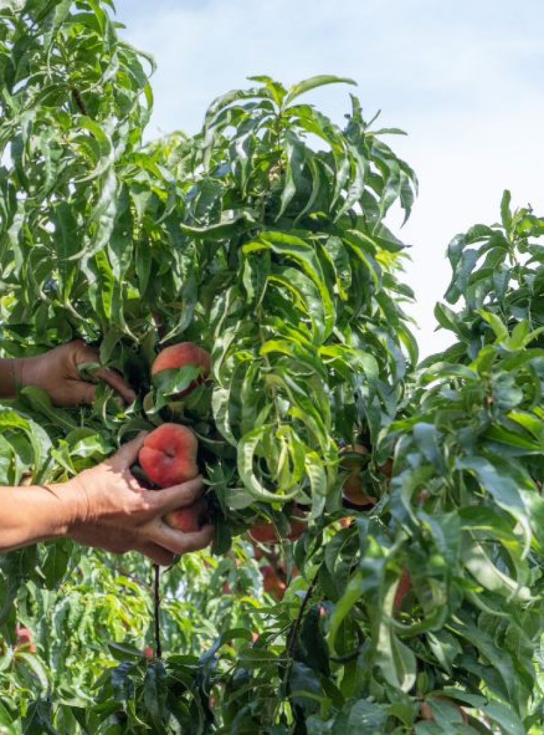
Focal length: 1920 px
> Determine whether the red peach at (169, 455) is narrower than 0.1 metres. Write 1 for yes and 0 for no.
1
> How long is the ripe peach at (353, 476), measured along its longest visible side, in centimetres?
About 7 centimetres
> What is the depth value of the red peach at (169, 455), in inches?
About 81 inches
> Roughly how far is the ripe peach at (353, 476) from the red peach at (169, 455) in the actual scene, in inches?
About 8 inches
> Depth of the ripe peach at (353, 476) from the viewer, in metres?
About 2.11 metres
